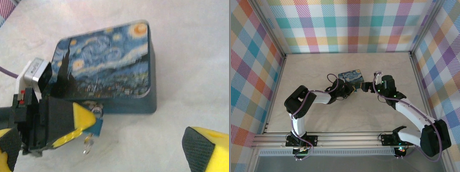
The side offset from the fingertips to the painted tin at 108,65 works out to 13 mm to the right.
Along the tool axis, the small blue padlock at 98,127 sits beyond the tool tip by 105 mm.
Along the tool axis, the painted tin at 108,65 sits beyond the tool tip by 154 mm.
